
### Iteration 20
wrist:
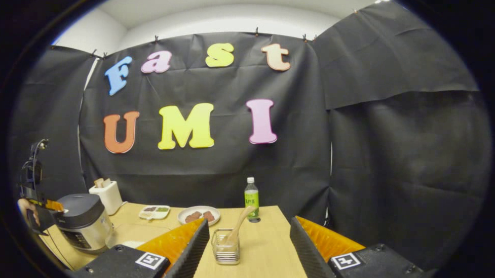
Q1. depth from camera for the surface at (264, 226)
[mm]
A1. 568

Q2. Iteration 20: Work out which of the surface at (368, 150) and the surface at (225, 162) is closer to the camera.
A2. surface at (368, 150)

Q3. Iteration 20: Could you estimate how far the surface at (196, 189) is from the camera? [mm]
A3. 878


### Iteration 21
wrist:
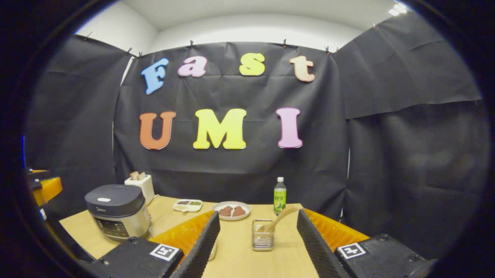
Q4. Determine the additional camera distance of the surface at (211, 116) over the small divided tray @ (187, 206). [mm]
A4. 286

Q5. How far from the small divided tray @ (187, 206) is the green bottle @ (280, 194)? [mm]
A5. 507

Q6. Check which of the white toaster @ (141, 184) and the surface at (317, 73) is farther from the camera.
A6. surface at (317, 73)

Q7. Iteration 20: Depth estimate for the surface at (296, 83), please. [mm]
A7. 980

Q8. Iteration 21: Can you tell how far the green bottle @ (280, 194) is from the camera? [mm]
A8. 700

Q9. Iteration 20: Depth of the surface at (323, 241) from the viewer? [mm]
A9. 82

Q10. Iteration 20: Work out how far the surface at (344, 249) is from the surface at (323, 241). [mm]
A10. 18

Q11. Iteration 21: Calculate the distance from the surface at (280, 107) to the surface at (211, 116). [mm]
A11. 469

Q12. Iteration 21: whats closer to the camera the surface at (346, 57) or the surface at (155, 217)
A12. surface at (155, 217)

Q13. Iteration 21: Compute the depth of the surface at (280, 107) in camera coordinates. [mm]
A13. 1034

